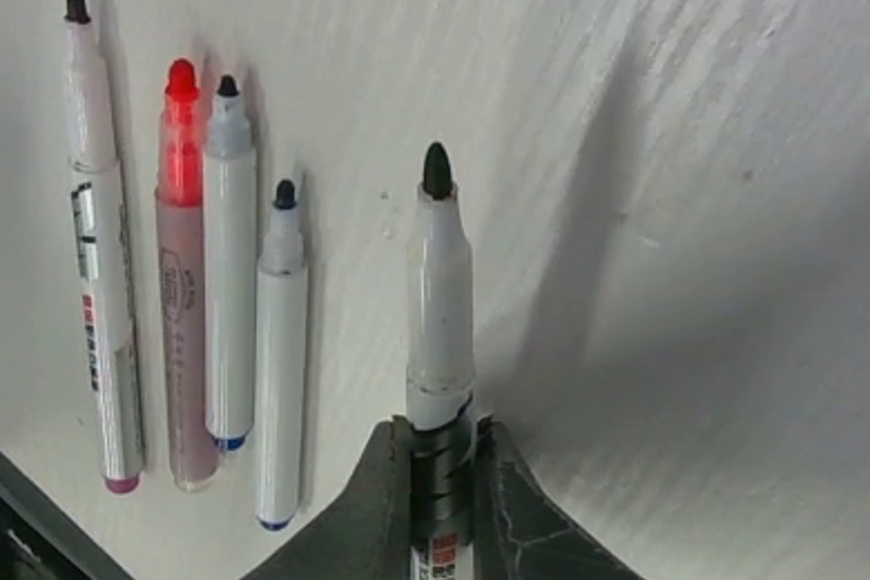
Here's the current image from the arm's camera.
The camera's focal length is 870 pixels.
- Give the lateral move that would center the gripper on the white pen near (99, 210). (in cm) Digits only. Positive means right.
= -7.1
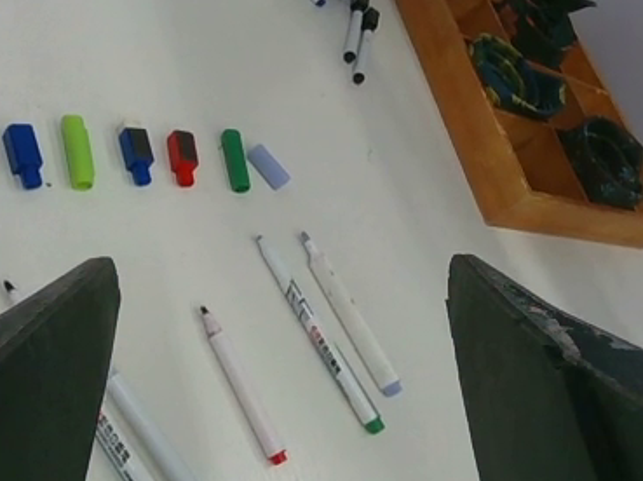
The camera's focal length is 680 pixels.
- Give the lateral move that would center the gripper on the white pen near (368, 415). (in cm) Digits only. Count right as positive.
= +4.6
